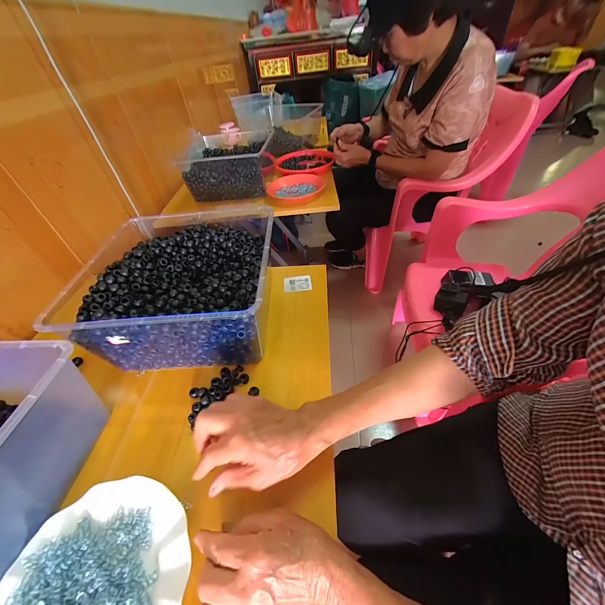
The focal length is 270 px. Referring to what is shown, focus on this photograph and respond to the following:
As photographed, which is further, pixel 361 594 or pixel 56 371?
pixel 56 371

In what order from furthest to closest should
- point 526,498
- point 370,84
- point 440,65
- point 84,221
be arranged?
point 370,84 → point 440,65 → point 84,221 → point 526,498

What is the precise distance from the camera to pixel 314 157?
3.690ft

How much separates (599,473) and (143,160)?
1.20 meters

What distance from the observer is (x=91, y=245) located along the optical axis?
0.69 metres

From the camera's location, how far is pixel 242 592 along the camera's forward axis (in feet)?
0.74

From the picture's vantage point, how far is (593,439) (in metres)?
0.28

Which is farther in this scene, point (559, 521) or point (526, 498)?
point (526, 498)

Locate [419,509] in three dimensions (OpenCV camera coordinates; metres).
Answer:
(0.157, 0.278, 0.364)

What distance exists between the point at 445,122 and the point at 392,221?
337 mm

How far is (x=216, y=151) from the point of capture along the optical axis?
101.7 centimetres

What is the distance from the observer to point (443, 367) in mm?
342

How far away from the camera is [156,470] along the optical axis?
353 millimetres

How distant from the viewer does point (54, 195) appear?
0.60 meters

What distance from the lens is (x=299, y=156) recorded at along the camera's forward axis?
1131 millimetres

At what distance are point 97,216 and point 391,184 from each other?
955 mm

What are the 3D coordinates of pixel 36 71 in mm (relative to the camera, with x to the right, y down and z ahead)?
(-547, -475, 559)

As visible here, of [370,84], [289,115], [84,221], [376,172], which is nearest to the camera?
[84,221]

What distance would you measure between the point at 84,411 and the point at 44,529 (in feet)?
0.41

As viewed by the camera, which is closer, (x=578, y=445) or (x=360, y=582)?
(x=360, y=582)

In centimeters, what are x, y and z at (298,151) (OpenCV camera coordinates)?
(-1.5, -62.4, 112.1)

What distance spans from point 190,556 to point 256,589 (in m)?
0.10

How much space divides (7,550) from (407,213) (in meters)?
1.16
